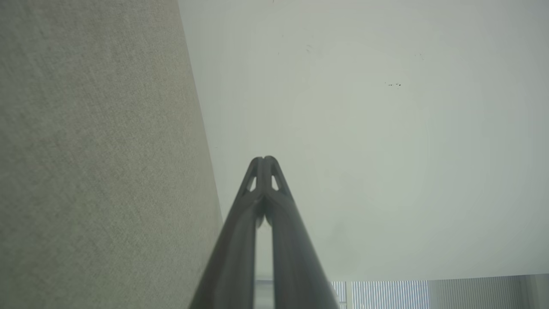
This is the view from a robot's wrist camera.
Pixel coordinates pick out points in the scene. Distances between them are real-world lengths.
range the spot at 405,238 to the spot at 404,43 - 90 cm
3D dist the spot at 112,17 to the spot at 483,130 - 101 cm
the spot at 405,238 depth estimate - 100 cm
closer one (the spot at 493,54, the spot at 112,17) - the spot at 112,17
